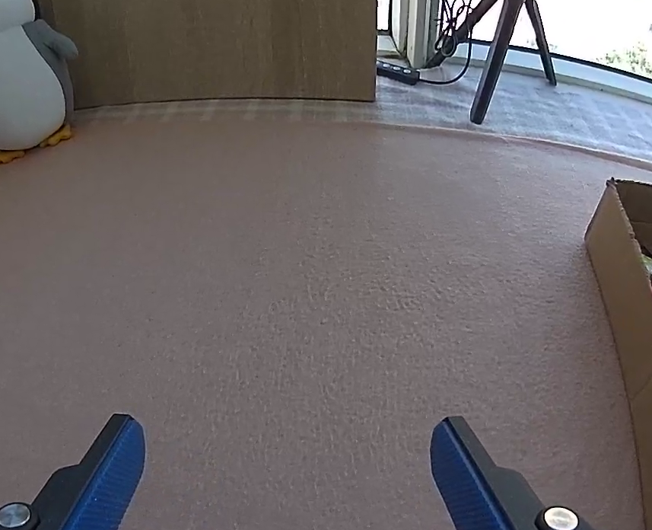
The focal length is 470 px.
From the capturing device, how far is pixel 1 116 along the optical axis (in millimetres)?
416

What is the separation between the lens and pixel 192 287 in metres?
0.327

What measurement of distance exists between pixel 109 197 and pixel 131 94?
19.3cm

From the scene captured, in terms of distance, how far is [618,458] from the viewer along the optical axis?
0.770 feet

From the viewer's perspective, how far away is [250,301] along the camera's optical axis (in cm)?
31.8

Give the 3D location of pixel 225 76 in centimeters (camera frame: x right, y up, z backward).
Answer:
(-11.1, 21.7, -49.9)

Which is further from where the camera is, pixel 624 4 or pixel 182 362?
pixel 624 4

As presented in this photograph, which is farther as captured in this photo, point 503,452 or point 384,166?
point 384,166

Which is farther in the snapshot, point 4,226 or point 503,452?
point 4,226

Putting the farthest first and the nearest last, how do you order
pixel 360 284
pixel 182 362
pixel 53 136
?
pixel 53 136
pixel 360 284
pixel 182 362

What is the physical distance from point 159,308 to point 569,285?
305mm

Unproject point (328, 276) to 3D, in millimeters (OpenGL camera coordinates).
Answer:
(2, -8, -332)

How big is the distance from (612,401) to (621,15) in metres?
0.579

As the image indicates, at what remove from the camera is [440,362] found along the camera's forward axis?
11.24 inches

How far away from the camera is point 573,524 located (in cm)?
6.7

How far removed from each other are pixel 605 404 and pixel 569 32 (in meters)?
0.549

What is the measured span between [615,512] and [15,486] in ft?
1.207

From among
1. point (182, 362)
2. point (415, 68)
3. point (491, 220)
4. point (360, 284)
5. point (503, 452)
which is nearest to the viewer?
point (503, 452)

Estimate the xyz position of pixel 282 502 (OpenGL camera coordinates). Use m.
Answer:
(-0.021, -0.126, -0.227)

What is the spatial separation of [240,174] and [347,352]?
0.205 m

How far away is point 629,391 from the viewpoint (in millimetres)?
259

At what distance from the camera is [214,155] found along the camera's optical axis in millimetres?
436

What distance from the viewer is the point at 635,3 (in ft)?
1.631
